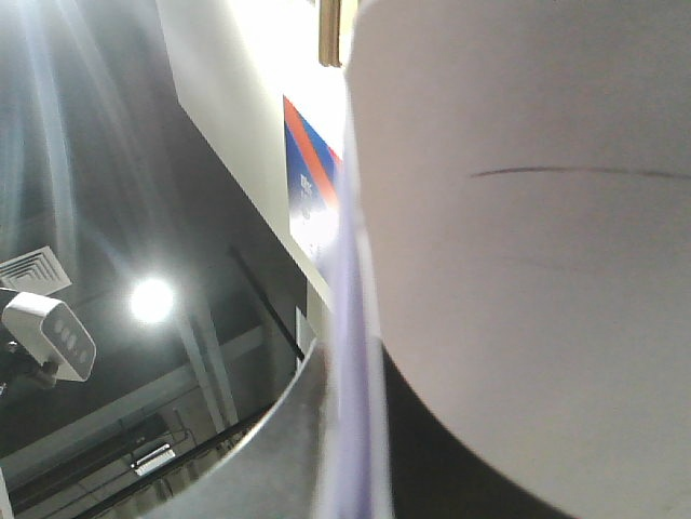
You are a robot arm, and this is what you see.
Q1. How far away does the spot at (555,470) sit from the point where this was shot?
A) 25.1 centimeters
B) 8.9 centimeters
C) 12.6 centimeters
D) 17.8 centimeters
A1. D

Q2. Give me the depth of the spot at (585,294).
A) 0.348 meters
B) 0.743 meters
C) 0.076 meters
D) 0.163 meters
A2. D

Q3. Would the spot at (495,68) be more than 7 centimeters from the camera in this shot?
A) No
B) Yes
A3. B

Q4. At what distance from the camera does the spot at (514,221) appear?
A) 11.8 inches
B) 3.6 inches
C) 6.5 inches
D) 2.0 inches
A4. C

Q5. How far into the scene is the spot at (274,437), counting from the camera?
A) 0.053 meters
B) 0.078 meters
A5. B

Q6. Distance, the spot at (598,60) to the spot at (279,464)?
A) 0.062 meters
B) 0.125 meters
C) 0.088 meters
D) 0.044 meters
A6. B

